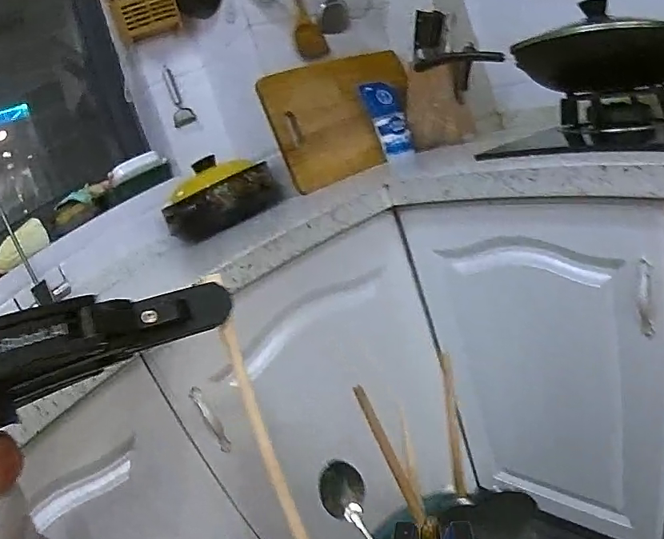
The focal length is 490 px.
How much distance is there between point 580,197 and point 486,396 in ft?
1.49

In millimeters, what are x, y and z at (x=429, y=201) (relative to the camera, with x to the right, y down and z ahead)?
(142, -106, 736)

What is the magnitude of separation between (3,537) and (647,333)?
0.68 meters

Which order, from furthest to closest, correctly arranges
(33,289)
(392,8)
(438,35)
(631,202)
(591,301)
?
(392,8)
(438,35)
(33,289)
(591,301)
(631,202)

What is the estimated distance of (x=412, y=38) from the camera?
3.762 ft

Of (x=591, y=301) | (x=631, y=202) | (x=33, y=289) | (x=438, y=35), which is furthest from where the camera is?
(x=438, y=35)

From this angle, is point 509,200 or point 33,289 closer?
point 509,200

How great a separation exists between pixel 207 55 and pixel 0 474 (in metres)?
1.19

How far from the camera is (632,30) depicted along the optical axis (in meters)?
0.56

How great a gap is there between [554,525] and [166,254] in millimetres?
1044

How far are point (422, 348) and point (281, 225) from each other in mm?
351

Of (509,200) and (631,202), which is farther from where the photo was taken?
(509,200)

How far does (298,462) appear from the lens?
72.4 cm

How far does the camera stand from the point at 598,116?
2.375ft

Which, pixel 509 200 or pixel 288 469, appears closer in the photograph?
pixel 509 200

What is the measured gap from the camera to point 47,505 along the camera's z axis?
49.9cm

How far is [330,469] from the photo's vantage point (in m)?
0.27

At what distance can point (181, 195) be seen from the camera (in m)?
1.00

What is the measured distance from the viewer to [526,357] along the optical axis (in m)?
0.74

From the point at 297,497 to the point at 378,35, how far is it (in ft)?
3.54

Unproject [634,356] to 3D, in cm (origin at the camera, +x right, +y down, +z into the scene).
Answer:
(40.7, 9.9, 57.4)

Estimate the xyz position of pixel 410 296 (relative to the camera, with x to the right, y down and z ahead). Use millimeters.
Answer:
(138, 47, 863)

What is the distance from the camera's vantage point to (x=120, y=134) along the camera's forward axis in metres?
1.20
